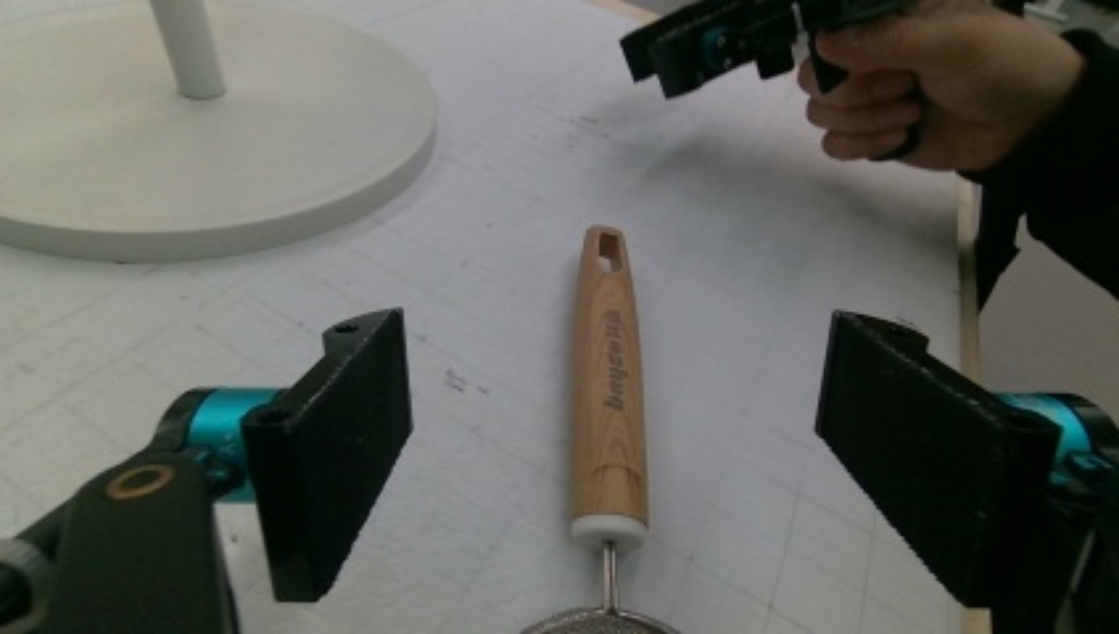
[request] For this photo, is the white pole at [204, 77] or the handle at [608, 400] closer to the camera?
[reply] the handle
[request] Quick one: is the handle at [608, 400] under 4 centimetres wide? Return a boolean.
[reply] true
